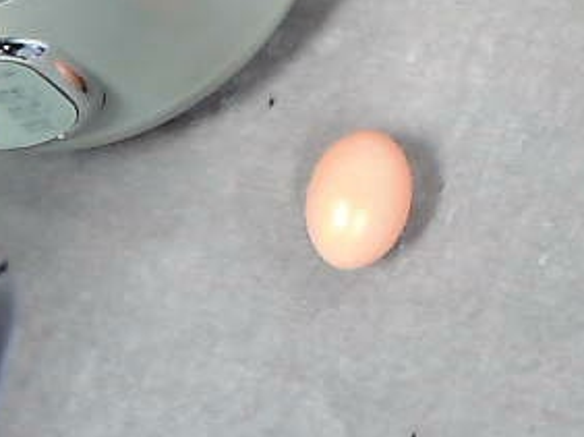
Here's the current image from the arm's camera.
Question: What's the grasp width for the egg?
Answer: About 4.2 cm.

Question: What's the distance from my viewpoint to the egg?
Answer: About 37.2 cm.

